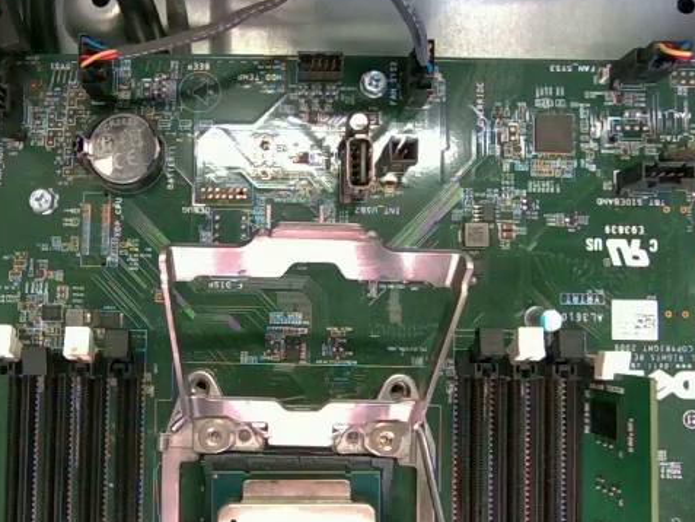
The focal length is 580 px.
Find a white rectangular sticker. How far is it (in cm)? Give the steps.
Position in the image: (634, 318)
Edge pixels: (611, 320), (657, 320)
Span in pixels = 657 - 611 = 46 px
True span ≈ 1.3 cm
Distance = focal length · true span / span in pixels = 580 · 1.3 / 46 = 16.4 cm
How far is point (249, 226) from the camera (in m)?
0.16
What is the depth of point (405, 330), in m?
0.16
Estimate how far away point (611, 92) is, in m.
0.16
